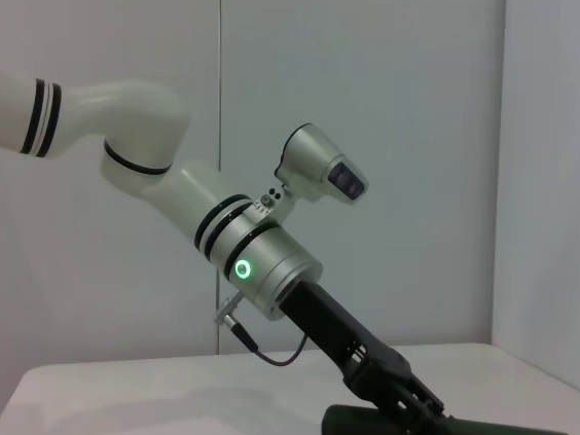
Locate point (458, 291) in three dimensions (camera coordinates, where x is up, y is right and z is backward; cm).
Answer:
(-10.0, 22.7, -84.4)

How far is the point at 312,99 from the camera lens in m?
0.758

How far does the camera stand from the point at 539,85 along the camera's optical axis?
73.5 centimetres

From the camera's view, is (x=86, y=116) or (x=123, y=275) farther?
(x=123, y=275)

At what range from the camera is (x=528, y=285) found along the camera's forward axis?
0.778 metres

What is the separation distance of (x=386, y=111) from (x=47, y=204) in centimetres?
41.9

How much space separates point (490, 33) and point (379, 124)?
0.602 feet

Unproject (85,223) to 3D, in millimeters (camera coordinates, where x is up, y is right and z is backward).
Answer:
(-7, -237, -728)

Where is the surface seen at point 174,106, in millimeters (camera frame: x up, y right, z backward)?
(81, -85, -457)

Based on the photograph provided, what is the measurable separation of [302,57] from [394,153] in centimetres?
16.9

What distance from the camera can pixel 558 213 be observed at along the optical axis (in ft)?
2.349

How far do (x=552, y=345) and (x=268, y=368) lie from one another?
335mm

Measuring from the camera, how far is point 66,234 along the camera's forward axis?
0.726 m

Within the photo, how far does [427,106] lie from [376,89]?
71mm

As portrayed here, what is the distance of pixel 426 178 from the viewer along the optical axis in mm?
808

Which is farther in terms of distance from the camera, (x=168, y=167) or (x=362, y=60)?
(x=362, y=60)

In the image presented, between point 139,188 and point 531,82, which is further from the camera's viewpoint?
point 531,82

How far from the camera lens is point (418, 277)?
829mm

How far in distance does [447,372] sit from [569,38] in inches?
15.94

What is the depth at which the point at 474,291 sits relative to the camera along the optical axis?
84.9cm

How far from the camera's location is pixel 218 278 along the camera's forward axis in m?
0.773
